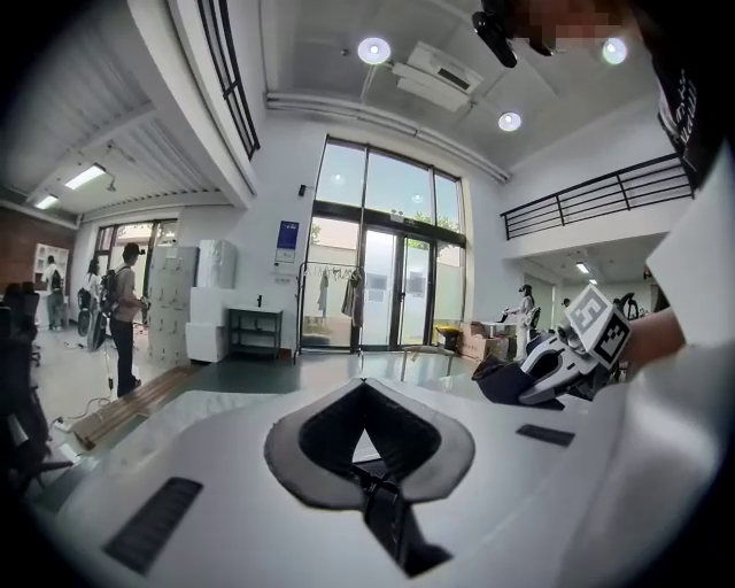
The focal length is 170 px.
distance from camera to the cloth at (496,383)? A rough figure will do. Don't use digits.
twenty centimetres
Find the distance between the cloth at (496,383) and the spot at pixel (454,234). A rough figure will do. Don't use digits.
four hundred sixteen centimetres
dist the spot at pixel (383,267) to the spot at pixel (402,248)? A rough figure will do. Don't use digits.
fifty-six centimetres
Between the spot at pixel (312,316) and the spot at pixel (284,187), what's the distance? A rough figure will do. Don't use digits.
two hundred twenty-one centimetres
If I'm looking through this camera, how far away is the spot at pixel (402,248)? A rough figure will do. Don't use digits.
three hundred twenty-five centimetres
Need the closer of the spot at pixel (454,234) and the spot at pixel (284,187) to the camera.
the spot at pixel (284,187)
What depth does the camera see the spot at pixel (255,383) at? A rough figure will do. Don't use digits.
one hundred fifty-seven centimetres
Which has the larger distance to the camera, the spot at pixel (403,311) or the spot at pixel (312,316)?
the spot at pixel (403,311)
